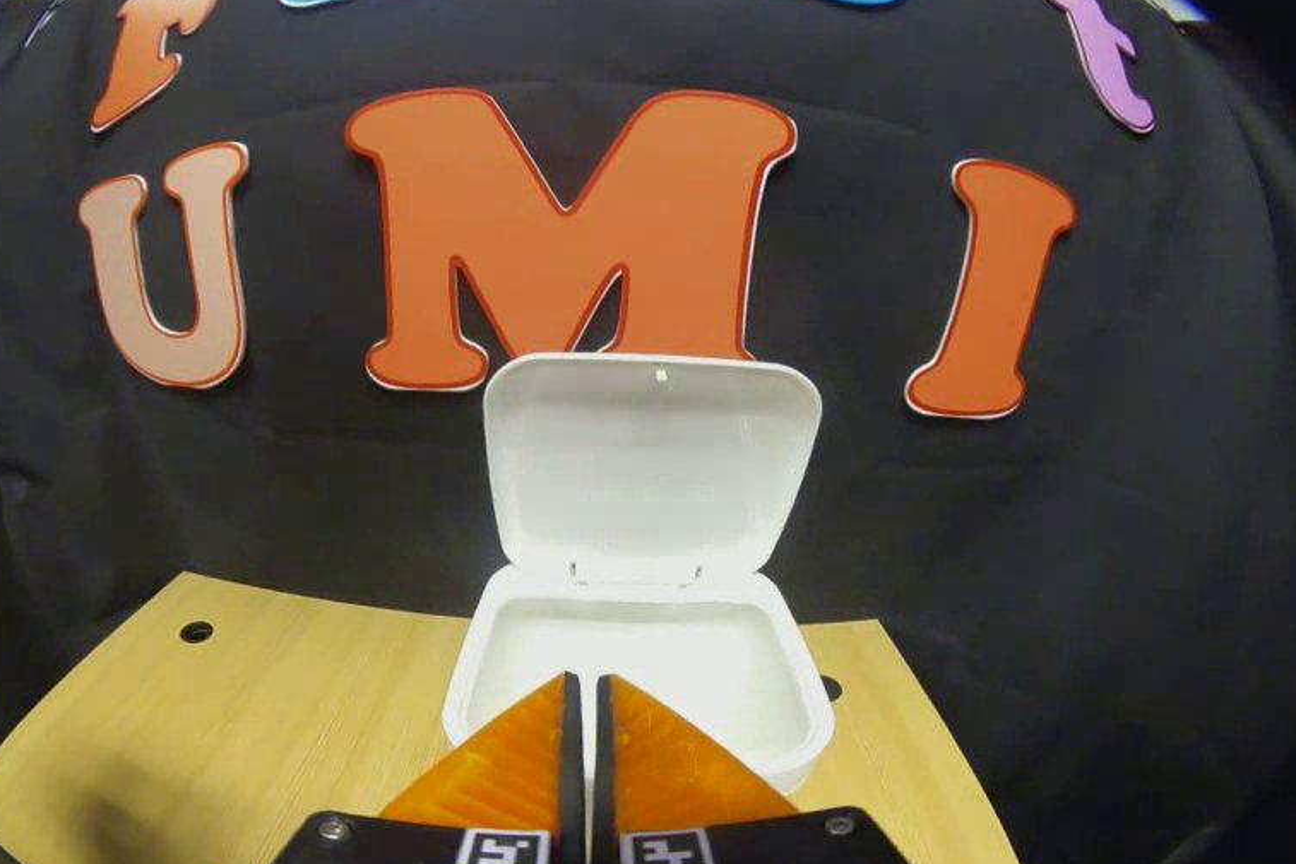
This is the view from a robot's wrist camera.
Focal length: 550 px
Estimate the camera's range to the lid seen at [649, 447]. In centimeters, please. 33.4cm
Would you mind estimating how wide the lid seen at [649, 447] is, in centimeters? 20.2cm
